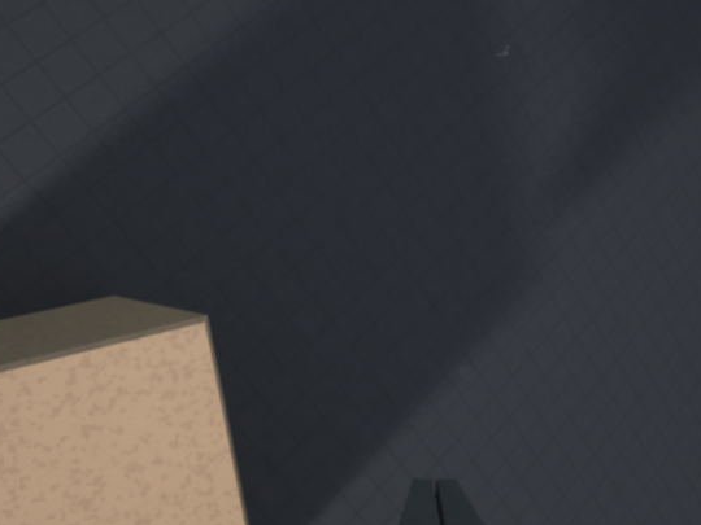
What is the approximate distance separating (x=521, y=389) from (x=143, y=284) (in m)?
0.12

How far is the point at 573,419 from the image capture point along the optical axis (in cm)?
23.1

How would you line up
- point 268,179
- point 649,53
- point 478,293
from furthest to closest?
point 649,53 → point 478,293 → point 268,179

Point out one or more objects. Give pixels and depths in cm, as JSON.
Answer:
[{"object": "box", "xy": [88, 455], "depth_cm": 9.8}]

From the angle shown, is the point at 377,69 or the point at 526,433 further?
the point at 526,433

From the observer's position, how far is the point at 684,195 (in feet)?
0.84

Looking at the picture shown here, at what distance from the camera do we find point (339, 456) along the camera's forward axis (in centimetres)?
19.0

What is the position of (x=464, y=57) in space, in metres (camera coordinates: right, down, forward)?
(0.032, -0.058, 0.209)

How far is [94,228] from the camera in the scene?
16.1 cm

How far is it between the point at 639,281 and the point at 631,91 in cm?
6.3

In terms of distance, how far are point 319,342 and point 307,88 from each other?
6.4 cm

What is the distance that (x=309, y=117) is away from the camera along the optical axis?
0.19 meters

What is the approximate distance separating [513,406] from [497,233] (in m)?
0.05

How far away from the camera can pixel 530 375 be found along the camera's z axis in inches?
8.75

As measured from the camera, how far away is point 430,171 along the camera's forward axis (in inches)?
8.03

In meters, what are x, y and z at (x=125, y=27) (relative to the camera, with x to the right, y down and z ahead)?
(-0.049, -0.052, 0.164)

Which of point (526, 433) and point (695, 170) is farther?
point (695, 170)

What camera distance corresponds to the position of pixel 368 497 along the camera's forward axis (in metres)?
0.20
